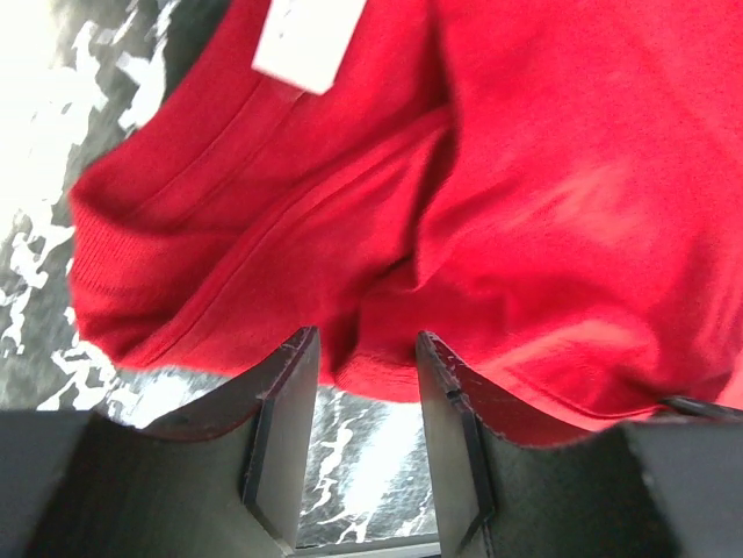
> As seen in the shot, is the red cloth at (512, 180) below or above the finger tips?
above
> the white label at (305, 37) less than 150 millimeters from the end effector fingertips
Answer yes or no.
yes
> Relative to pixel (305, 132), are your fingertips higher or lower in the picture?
lower
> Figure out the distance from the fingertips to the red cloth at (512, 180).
0.070 meters
